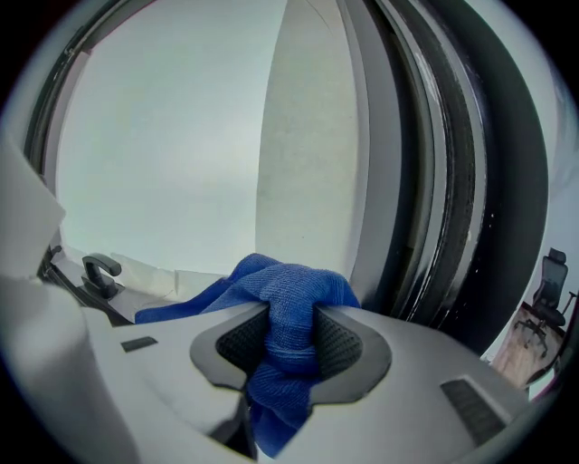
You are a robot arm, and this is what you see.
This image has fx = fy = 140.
Order point (213, 315) and point (339, 285) by distance to the camera: which is closest?

Point (213, 315).

Determine whether point (251, 285) is located at a distance greater than 200 millimeters from the camera. Yes or no?

No.

Determine the distance from point (213, 315) to point (194, 146). Report lengths in mm.

Roughly 413 millimeters.

